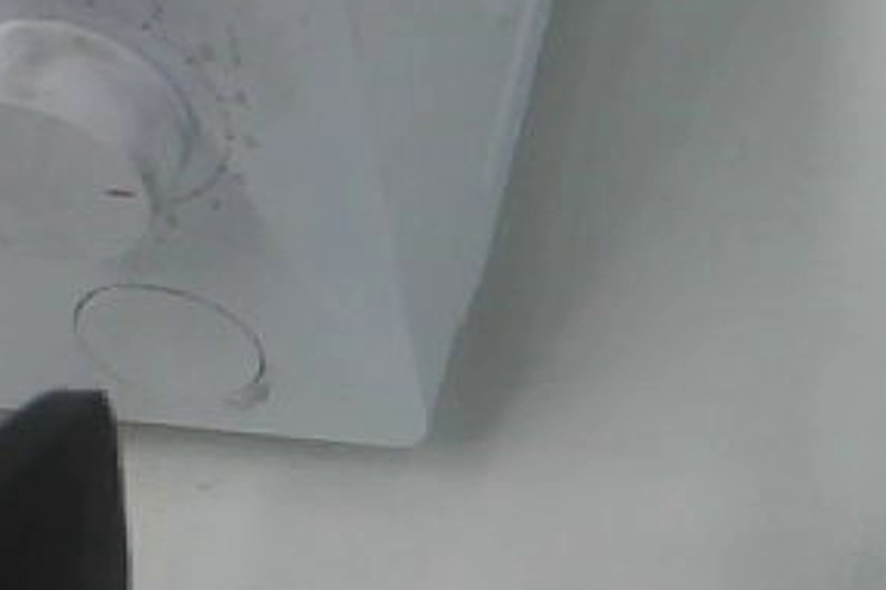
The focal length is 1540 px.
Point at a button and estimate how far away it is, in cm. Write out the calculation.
Position in the image: (168, 341)
Opposite edges: (78, 306), (264, 389)
Size in the image = sqrt((264 - 78)^2 + (389 - 306)^2) = 204 px
Actual size: about 3.8 cm
Distance = focal length * actual size / size in the image = 1540 * 3.8 / 204 = 28.7 cm
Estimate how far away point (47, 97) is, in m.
0.223
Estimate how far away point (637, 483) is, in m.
0.317
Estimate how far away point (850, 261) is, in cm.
35.6
